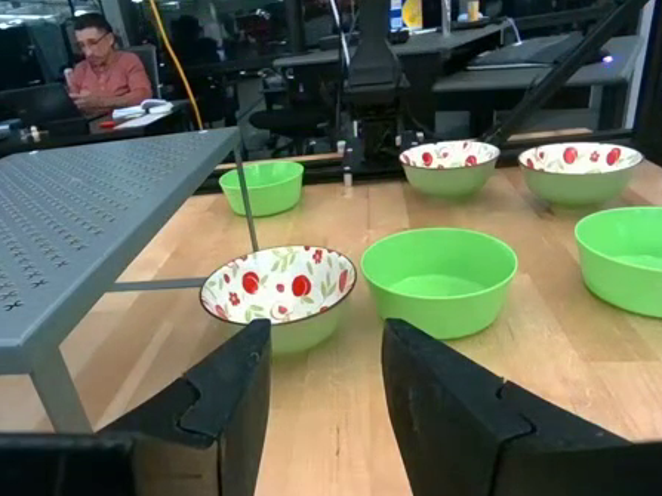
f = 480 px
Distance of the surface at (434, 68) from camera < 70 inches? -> yes
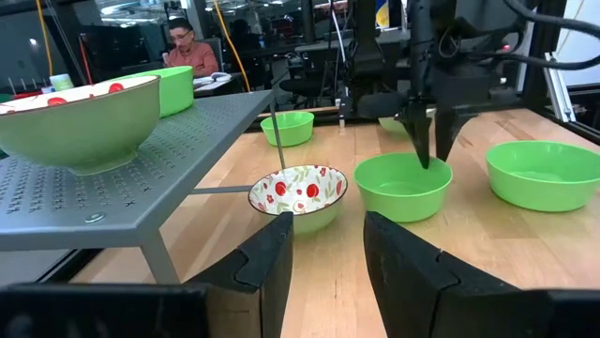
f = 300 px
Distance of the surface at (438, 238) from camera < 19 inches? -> yes
